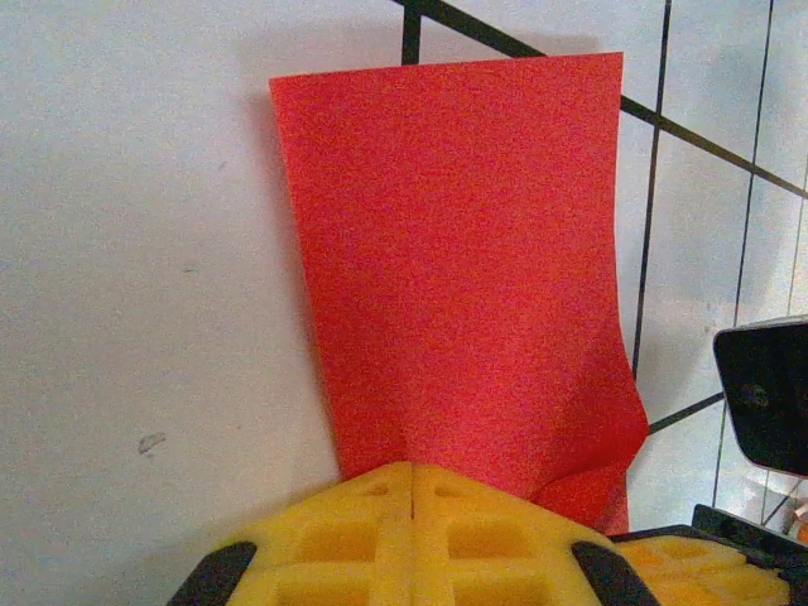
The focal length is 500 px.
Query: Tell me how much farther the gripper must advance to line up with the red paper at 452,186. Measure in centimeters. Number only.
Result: 2.4
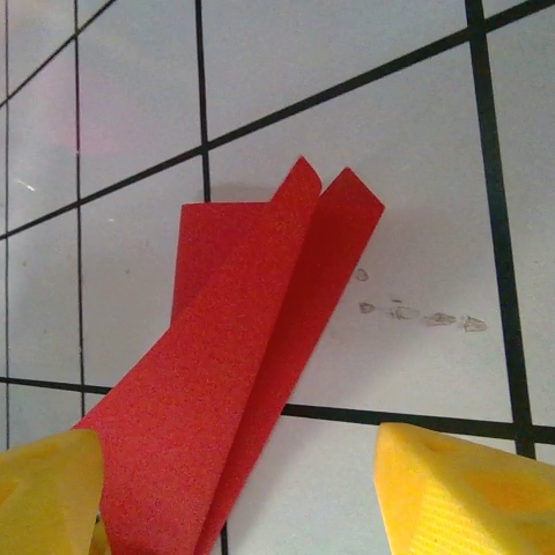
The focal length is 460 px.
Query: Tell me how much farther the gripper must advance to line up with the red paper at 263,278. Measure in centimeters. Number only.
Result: 6.1
